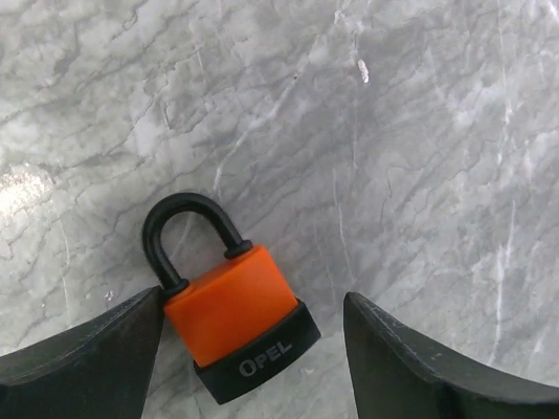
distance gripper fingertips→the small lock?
1.1 centimetres from the fingertips.
